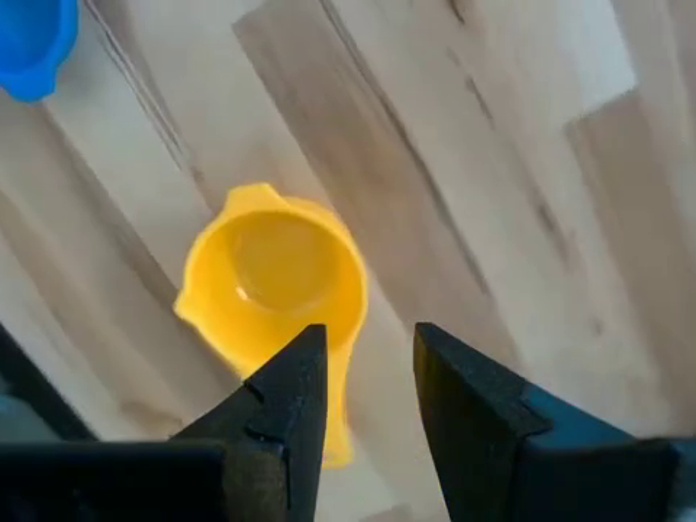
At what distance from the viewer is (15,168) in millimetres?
211

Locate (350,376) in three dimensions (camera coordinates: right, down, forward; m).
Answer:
(0.001, 0.059, 0.243)

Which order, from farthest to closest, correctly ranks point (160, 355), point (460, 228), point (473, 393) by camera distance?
point (160, 355)
point (460, 228)
point (473, 393)

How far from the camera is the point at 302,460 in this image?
68mm

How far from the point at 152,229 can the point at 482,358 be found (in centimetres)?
18.0

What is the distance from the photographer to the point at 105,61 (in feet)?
0.64

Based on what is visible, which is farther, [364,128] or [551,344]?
[551,344]

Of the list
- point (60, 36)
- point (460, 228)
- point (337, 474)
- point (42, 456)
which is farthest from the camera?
point (337, 474)

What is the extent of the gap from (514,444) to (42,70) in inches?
8.04

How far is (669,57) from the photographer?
0.621 ft

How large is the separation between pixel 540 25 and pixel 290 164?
114mm

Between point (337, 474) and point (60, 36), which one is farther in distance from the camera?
point (337, 474)

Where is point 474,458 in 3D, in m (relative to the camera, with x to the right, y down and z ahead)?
(0.020, 0.031, 0.073)

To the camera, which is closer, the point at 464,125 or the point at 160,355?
the point at 464,125

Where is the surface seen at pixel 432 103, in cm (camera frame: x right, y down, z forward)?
(3.5, -6.6, 19.8)

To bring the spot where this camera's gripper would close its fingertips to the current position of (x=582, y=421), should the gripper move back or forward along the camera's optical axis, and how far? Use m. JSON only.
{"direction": "back", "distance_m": 0.045}

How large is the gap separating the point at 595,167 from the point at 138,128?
19.9 cm

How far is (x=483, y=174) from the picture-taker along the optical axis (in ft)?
0.68

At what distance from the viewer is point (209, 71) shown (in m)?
0.20

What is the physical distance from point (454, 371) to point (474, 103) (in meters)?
0.15

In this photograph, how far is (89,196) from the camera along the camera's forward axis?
0.21m

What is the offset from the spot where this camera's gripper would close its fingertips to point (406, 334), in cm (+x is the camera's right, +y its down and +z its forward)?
(2.2, 1.7, 12.5)

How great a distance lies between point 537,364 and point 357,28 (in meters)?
0.18

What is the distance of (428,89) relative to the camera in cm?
19.6

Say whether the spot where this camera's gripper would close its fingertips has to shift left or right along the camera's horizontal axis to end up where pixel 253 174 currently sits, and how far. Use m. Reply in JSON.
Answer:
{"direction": "left", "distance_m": 0.049}

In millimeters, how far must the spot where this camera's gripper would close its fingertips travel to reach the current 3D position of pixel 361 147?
117

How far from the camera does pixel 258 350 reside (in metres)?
0.20
